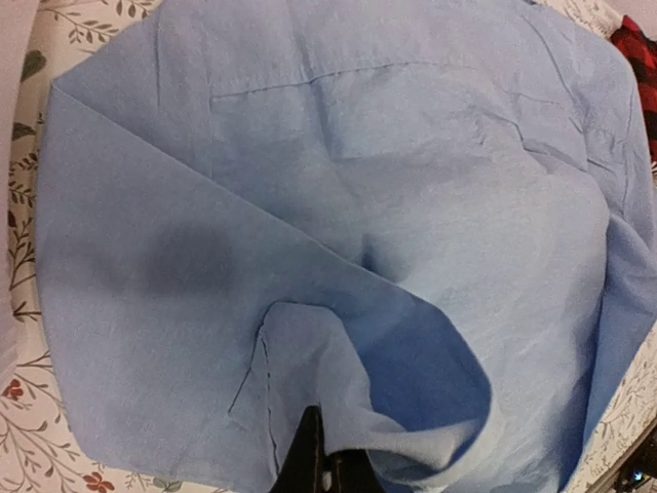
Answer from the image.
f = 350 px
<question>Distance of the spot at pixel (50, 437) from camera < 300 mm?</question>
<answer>yes</answer>
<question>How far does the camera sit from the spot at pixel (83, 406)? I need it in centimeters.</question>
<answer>around 14.3 cm</answer>
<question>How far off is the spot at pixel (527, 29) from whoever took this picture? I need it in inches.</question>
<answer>around 9.8 in</answer>
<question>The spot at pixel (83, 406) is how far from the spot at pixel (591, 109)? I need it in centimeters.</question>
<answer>around 49.2 cm</answer>
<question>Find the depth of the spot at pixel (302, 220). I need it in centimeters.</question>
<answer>around 18.4 cm</answer>
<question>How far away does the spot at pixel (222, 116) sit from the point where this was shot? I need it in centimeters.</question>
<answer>around 17.2 cm</answer>
